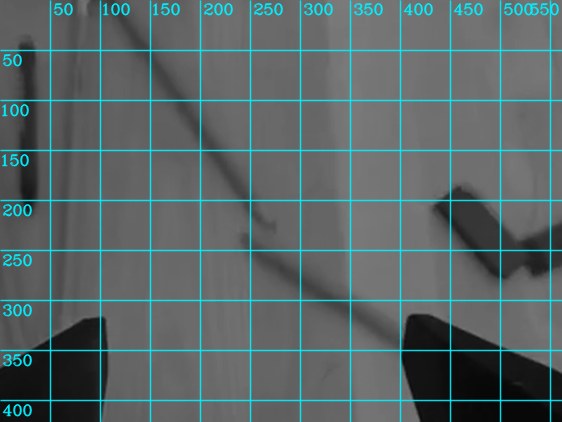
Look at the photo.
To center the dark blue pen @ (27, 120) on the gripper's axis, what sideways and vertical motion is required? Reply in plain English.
To aim the arm at the dark blue pen @ (27, 120), jog it 90 mm to the left and 18 mm up.
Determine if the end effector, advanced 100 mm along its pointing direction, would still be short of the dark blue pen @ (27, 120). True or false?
true
